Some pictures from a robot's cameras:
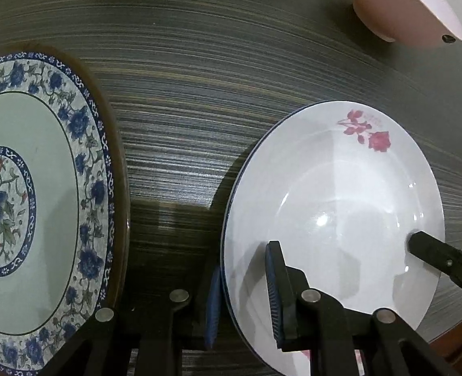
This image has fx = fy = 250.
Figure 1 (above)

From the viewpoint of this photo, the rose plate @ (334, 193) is 130 mm away.
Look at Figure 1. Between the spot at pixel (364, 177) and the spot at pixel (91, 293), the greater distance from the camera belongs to the spot at pixel (364, 177).
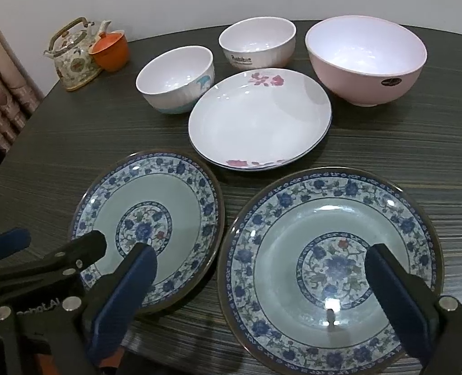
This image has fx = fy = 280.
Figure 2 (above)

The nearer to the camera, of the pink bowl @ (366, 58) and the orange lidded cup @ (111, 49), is the pink bowl.
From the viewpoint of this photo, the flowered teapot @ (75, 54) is 485 mm away.
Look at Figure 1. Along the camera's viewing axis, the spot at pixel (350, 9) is 165 mm out.
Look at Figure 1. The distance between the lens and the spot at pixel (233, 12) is 133 mm.
